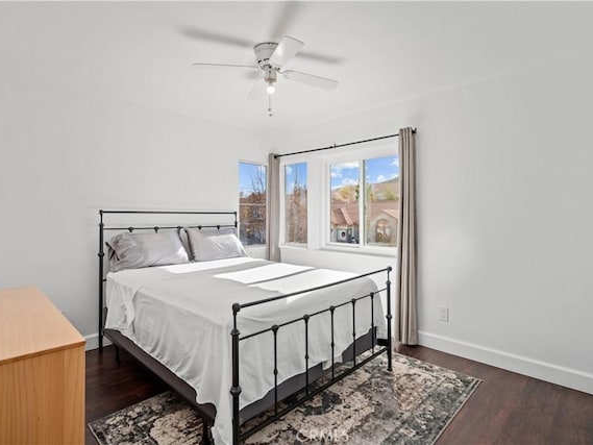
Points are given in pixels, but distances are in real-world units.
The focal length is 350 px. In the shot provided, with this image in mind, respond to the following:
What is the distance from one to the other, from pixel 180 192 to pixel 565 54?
12.2ft

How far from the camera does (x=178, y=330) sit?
2.10 m

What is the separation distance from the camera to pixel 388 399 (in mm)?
2348

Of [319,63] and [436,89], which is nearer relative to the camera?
[319,63]

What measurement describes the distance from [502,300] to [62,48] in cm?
384

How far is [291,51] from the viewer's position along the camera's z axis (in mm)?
2124

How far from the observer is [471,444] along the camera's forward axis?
191 centimetres

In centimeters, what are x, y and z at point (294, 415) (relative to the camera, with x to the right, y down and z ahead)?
(-1, 121, 218)

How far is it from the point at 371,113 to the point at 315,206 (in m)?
1.35

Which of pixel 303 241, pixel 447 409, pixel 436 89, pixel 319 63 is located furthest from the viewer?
pixel 303 241

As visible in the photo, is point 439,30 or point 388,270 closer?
point 439,30

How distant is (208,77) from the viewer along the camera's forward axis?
2.97m

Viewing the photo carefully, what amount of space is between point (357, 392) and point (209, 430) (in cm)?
103

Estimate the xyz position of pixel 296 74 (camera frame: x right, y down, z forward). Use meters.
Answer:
(0.00, -1.02, 2.39)

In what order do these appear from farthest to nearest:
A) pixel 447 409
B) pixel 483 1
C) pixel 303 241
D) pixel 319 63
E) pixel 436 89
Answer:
pixel 303 241, pixel 436 89, pixel 319 63, pixel 447 409, pixel 483 1

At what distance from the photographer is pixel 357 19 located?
6.78 ft

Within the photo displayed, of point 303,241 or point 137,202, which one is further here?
point 303,241

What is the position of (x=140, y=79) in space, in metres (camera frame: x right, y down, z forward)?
(-1.33, -1.22, 2.98)

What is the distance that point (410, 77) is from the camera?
2.92 meters

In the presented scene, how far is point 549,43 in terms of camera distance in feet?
7.58

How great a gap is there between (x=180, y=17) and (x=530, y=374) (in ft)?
11.6

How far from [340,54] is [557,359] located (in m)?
2.79

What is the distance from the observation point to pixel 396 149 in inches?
146
